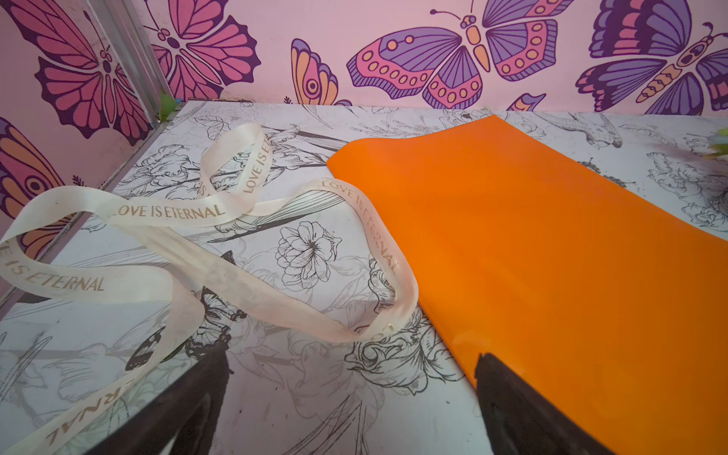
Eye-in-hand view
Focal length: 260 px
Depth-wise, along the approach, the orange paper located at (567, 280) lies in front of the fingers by 100 mm.
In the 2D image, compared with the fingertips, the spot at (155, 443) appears lower.
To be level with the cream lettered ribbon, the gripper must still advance 145 mm.
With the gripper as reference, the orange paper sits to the right.
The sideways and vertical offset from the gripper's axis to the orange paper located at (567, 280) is 177 mm to the right and 43 mm down.
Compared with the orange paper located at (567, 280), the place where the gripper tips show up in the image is lower.
